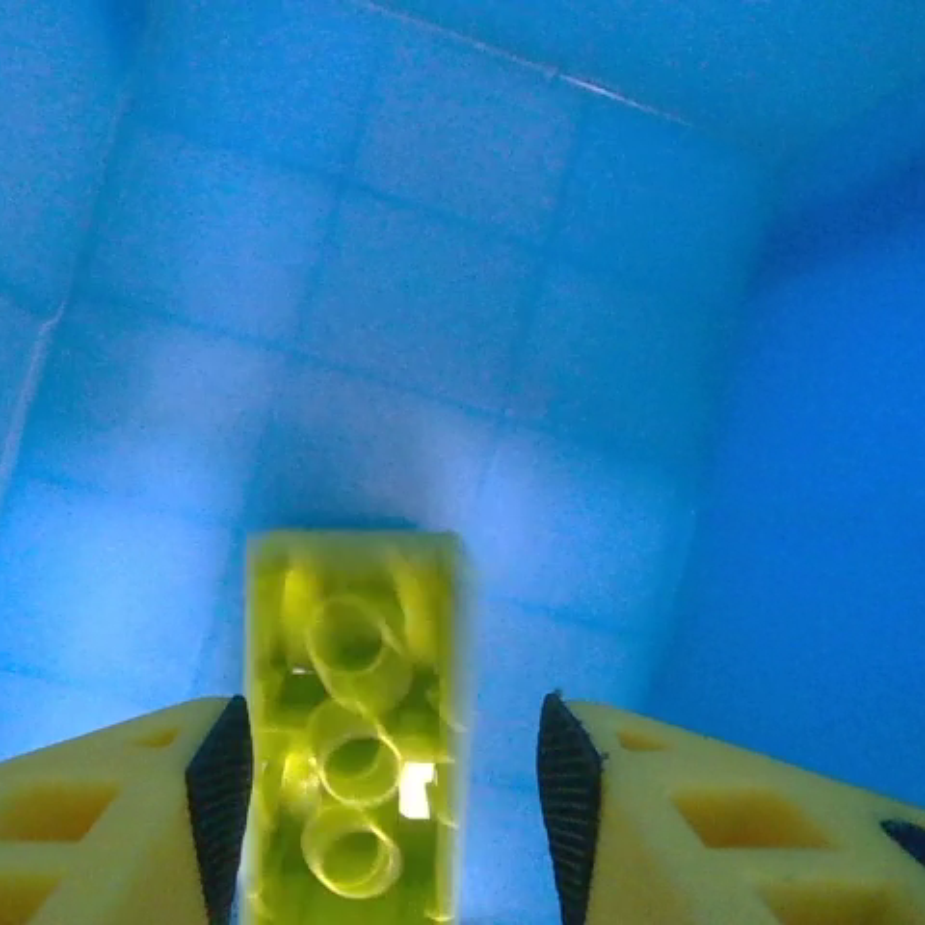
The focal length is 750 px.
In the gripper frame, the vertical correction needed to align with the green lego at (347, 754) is 15 millimeters down.
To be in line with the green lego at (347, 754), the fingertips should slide 7 millimeters left.
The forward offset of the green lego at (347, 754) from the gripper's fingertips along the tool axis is 11 millimeters.
